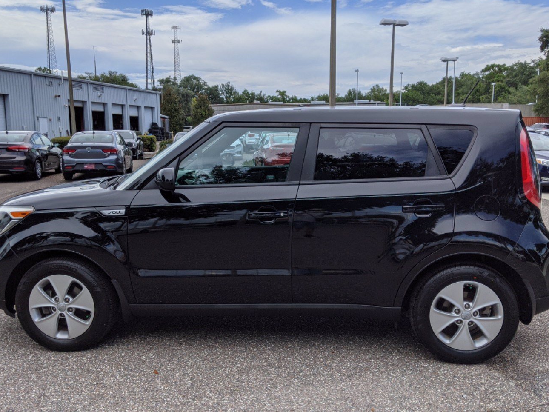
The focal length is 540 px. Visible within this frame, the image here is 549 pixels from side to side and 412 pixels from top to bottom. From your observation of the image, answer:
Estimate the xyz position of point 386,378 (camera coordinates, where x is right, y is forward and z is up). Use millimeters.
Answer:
(726, 3495, -1117)

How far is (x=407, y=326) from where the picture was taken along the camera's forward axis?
4444 millimetres

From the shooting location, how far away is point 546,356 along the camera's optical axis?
385cm

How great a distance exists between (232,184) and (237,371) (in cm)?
126

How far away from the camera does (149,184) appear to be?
381cm

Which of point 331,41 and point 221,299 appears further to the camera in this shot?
point 331,41

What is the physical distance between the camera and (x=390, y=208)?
11.9ft

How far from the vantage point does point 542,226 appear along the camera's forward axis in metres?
3.67

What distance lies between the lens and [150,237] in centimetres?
374

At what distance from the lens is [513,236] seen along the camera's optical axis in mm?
3557

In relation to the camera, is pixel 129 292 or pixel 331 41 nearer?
pixel 129 292

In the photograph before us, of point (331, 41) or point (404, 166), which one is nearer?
point (404, 166)

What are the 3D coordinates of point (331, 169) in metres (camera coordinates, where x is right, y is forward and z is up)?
(0.39, 3.74, 0.25)

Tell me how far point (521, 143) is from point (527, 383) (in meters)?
1.57

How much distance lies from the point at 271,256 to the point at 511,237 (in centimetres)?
159

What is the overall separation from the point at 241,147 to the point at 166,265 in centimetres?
98

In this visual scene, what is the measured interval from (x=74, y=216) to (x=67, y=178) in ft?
46.0

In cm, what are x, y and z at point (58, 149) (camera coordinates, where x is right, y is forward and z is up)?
(-753, 1888, 196)

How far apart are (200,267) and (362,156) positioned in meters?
1.36

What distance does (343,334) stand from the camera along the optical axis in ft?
13.9

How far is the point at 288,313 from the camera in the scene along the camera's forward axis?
12.4 feet
